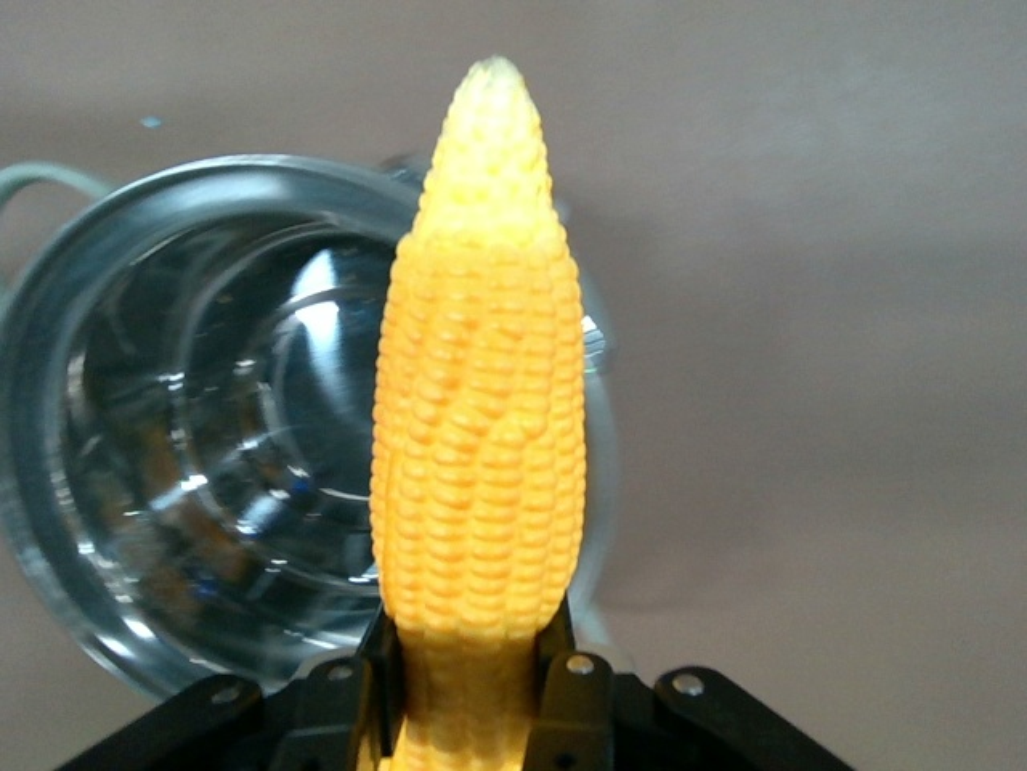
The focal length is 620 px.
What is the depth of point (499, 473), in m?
0.12
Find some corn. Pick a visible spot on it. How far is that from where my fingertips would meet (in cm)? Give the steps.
Where the fingertips would meet: pixel (476, 614), depth ≈ 16.4 cm
Corn: pixel (478, 394), depth ≈ 11.4 cm
Forward = object depth - fingertip depth = 11.4 - 16.4 = -5.0 cm
Right of the fingertips ≈ 0.4 cm
Down from the fingertips ≈ -5.9 cm
Distance = sqrt(forward^2 + right^2 + down^2) = sqrt((-5.0)^2 + 0.4^2 + (-5.9)^2) = 7.7 cm
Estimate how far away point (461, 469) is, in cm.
11.5
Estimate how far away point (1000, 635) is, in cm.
36.7
